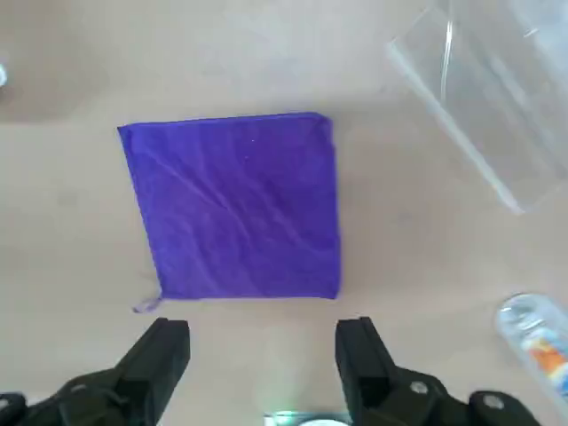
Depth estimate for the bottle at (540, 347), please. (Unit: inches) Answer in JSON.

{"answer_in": 18.2}

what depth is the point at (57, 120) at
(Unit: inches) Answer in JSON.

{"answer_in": 18.1}

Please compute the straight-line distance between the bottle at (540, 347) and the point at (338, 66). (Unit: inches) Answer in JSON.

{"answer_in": 18.2}

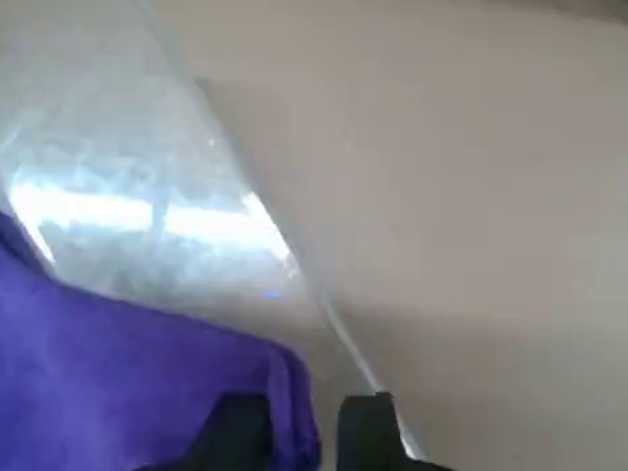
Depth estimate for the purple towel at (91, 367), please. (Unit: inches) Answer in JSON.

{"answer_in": 7.5}

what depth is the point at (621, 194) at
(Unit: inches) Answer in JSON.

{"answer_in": 13.6}

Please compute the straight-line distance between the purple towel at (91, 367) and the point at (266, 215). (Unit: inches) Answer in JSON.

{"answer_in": 6.6}

